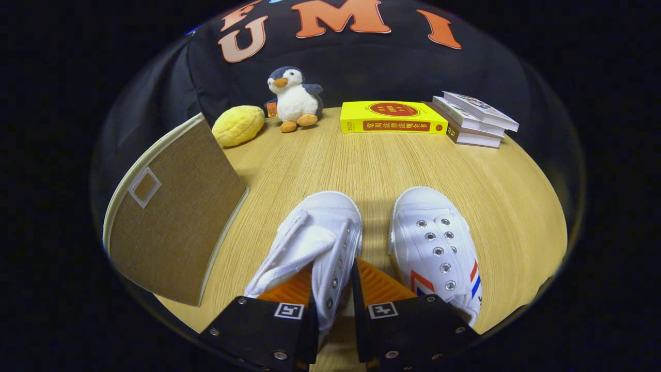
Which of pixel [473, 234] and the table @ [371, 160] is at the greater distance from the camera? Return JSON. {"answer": "table @ [371, 160]"}
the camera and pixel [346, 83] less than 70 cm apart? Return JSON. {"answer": true}
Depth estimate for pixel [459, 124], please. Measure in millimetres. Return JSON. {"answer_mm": 290}
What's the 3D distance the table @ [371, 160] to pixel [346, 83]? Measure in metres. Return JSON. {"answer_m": 0.457}
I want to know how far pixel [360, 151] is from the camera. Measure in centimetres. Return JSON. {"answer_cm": 30.7}
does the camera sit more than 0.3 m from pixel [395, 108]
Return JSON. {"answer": true}
